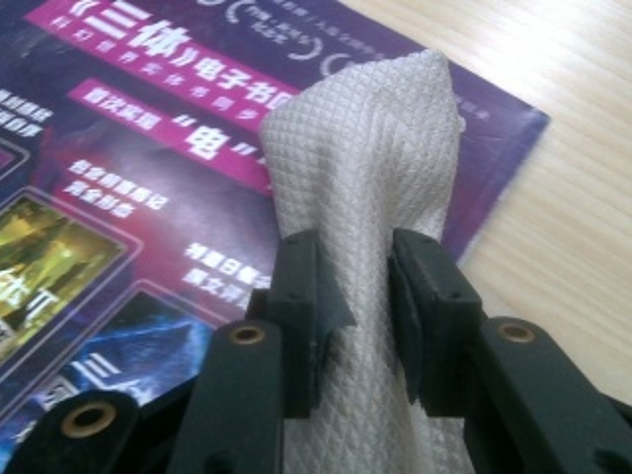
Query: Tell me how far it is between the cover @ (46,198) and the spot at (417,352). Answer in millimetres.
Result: 111
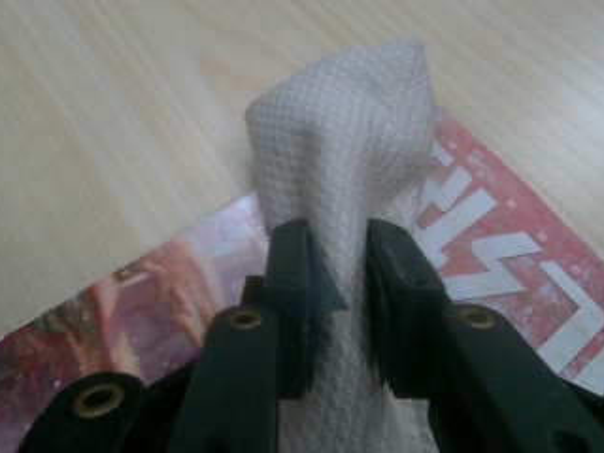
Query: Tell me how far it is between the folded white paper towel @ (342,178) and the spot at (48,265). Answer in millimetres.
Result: 90
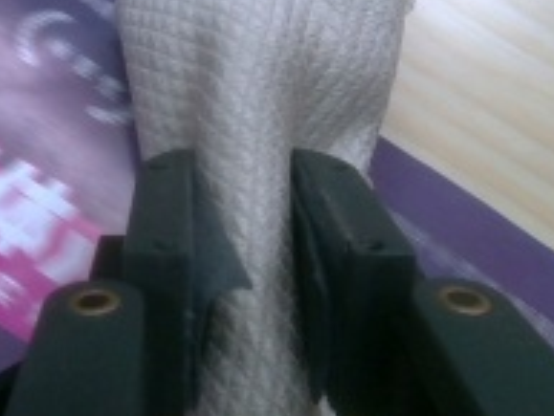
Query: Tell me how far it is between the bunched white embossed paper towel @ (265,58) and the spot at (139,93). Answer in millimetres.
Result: 25
